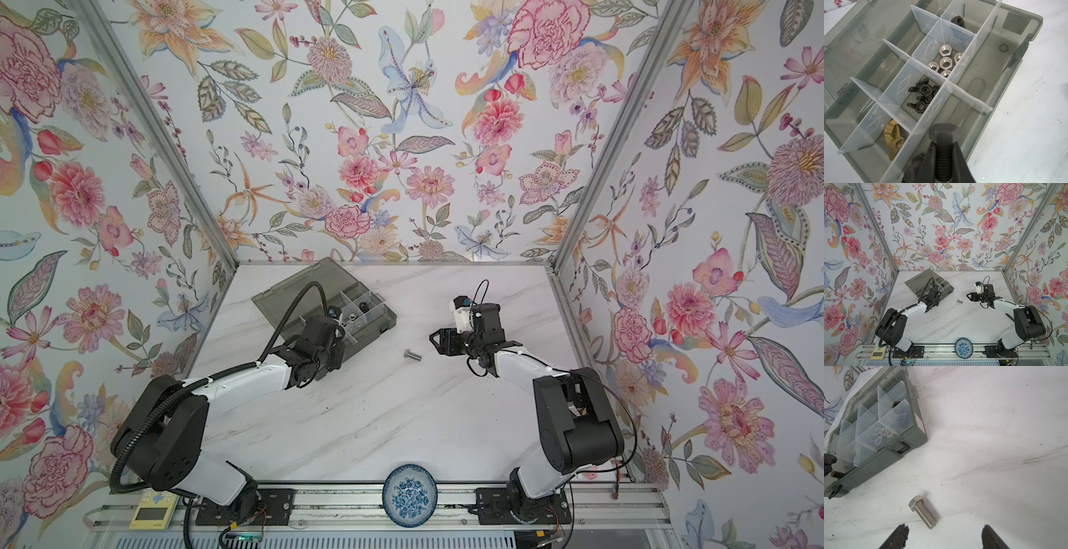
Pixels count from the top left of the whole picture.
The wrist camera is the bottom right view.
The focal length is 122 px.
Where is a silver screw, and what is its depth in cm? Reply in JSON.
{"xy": [922, 514], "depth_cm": 18.5}
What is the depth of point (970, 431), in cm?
21.2
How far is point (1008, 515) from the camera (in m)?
0.150
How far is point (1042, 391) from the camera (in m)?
0.178
